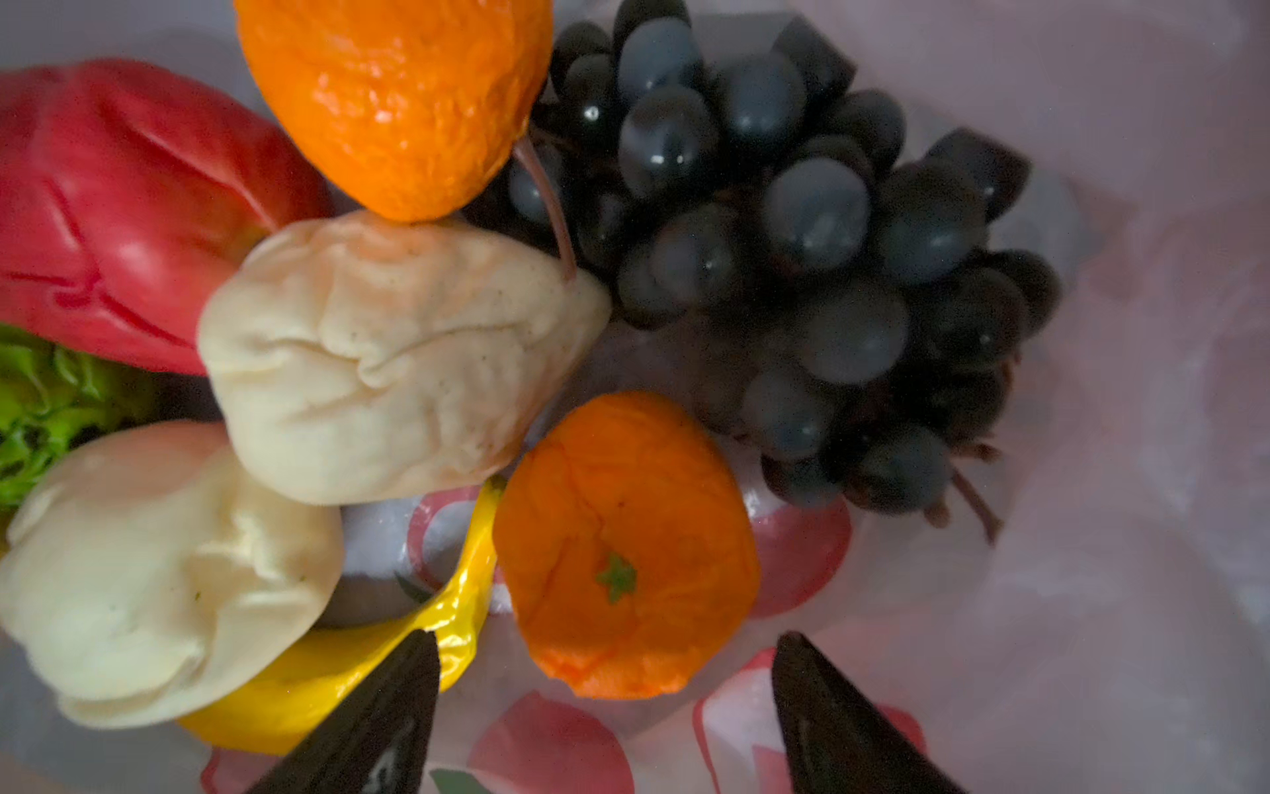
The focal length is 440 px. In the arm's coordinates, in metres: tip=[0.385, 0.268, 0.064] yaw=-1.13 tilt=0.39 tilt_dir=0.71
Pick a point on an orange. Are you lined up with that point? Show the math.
Orange: pixel (399, 87)
Spot straight below the gripper: (603, 645)
Error right in the picture ≈ -0.029 m
Error up in the picture ≈ 0.098 m
Picture right, in the arm's axes = (cos(yaw), sin(yaw)) = (cos(-1.13), sin(-1.13)) = (0.427, -0.904)
Picture up, in the arm's axes = (-sin(yaw), cos(yaw)) = (0.904, 0.427)
Move = error right × picture right + error up × picture up = -0.029 × (0.427, -0.904) + 0.098 × (0.904, 0.427) = (0.076, 0.068) m
Goal = tip + move = (0.385, 0.268) + (0.076, 0.068) = (0.461, 0.336) m
Distance to move = √(0.076² + 0.068²) = 0.102 m
Lined up (within 0.02 m)? 0.102 ≥ 0.02, so no
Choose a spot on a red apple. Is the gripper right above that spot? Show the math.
Red apple: pixel (147, 177)
Spot straight below the gripper: (603, 645)
Error right in the picture ≈ -0.088 m
Error up in the picture ≈ 0.091 m
Picture right, in the arm's axes = (cos(yaw), sin(yaw)) = (cos(-1.13), sin(-1.13)) = (0.427, -0.904)
Picture up, in the arm's axes = (-sin(yaw), cos(yaw)) = (0.904, 0.427)
Move = error right × picture right + error up × picture up = -0.088 × (0.427, -0.904) + 0.091 × (0.904, 0.427) = (0.045, 0.118) m
Goal = tip + move = (0.385, 0.268) + (0.045, 0.118) = (0.430, 0.386) m
Distance to move = √(0.045² + 0.118²) = 0.126 m
Lined up (within 0.02 m)? 0.126 ≥ 0.02, so no
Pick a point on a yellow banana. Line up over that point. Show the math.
Yellow banana: pixel (271, 712)
Spot straight below the gripper: (603, 645)
Error right in the picture ≈ -0.099 m
Error up in the picture ≈ -0.039 m
Picture right, in the arm's axes = (cos(yaw), sin(yaw)) = (cos(-1.13), sin(-1.13)) = (0.427, -0.904)
Picture up, in the arm's axes = (-sin(yaw), cos(yaw)) = (0.904, 0.427)
Move = error right × picture right + error up × picture up = -0.099 × (0.427, -0.904) + (-0.039) × (0.904, 0.427) = (-0.078, 0.073) m
Goal = tip + move = (0.385, 0.268) + (-0.078, 0.073) = (0.307, 0.341) m
Distance to move = √((-0.078)² + 0.073²) = 0.107 m
Lined up to begin with (within 0.02 m)? 0.107 ≥ 0.02, so no
